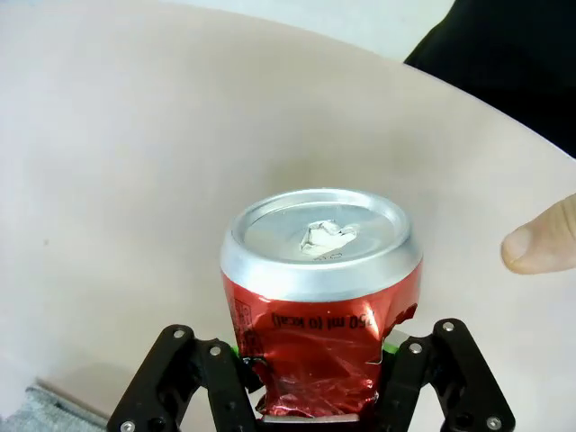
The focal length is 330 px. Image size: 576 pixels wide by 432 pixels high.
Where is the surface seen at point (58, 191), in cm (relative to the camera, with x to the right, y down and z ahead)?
(-13.0, -1.7, 14.9)

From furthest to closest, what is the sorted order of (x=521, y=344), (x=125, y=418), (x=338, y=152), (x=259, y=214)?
(x=521, y=344)
(x=338, y=152)
(x=259, y=214)
(x=125, y=418)

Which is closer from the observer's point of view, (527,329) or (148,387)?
(148,387)

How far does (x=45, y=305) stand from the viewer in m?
0.170

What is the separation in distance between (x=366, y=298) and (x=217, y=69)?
113mm

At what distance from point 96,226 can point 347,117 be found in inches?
5.43

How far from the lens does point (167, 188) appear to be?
146 mm

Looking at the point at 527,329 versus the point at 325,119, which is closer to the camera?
the point at 325,119

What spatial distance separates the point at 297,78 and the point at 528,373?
23.9 cm

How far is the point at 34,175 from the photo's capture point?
0.148 metres

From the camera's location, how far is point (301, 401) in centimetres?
9.4

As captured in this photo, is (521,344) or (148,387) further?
(521,344)

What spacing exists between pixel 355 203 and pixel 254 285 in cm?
5.3

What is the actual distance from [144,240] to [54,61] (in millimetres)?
116

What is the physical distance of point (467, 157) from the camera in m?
0.136

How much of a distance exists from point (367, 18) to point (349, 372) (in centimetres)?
87.1

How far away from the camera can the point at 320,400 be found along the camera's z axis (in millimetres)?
93

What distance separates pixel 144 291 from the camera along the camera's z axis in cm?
16.1

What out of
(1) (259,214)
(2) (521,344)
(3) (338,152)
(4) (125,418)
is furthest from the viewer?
(2) (521,344)

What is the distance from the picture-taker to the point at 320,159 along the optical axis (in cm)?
14.0

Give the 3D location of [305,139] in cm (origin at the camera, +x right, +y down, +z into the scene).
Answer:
(0.6, -3.6, 13.8)

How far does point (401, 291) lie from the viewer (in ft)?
0.297

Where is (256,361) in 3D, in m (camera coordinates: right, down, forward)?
(-0.011, 0.044, 0.096)
